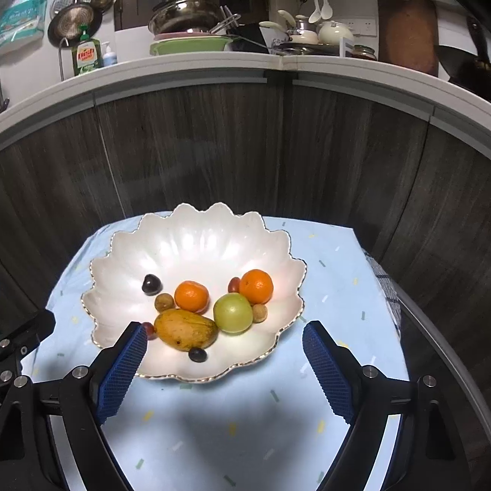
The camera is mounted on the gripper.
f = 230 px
> Tell me if the green apple is wider than 2 cm. (yes/no)
yes
> Tell me which of the small round black fruit seen at x=152, y=285 and the green apple is more distant from the lens.
the small round black fruit
> please estimate depth for the bowl seen at x=213, y=246
37.8 cm
